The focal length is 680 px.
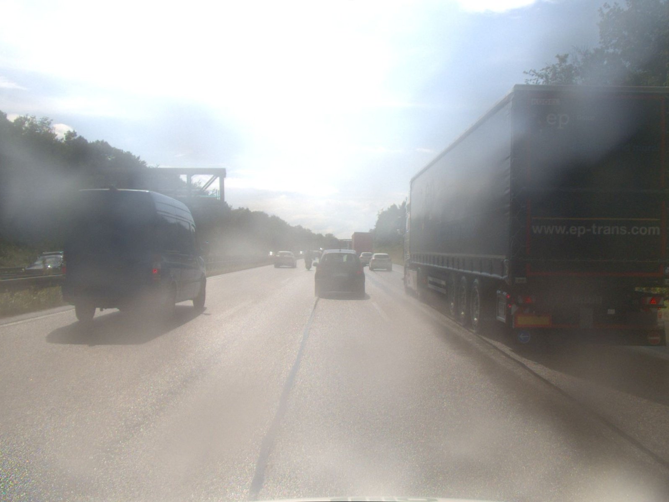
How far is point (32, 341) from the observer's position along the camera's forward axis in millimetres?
11472

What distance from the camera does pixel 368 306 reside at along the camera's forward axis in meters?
19.4

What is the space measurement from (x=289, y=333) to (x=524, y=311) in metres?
4.94

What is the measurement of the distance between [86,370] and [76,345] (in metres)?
2.39

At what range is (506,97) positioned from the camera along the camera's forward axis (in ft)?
35.3

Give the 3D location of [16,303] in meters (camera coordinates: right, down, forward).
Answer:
(-7.39, 1.15, 15.83)

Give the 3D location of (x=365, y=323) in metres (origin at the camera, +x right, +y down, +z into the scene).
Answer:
(0.70, 1.53, 15.09)

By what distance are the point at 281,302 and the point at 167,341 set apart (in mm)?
9200

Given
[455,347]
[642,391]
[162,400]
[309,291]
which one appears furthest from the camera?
[309,291]

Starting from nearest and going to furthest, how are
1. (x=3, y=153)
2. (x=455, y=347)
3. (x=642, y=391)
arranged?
(x=642, y=391) < (x=455, y=347) < (x=3, y=153)

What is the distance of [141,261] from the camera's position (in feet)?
41.5

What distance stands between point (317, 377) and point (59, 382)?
10.1 feet

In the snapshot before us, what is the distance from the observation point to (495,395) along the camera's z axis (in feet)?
24.7

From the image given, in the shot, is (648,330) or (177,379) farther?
(648,330)

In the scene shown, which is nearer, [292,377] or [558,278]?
[292,377]

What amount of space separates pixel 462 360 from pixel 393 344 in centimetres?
185

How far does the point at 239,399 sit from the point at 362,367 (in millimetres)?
2665

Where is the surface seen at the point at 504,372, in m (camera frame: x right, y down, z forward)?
(2.37, 1.60, 9.36)

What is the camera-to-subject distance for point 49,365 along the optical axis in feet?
30.1

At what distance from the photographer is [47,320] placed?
14925 mm

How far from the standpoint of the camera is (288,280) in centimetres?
3628

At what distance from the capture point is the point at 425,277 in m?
20.4

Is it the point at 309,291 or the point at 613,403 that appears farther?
the point at 309,291
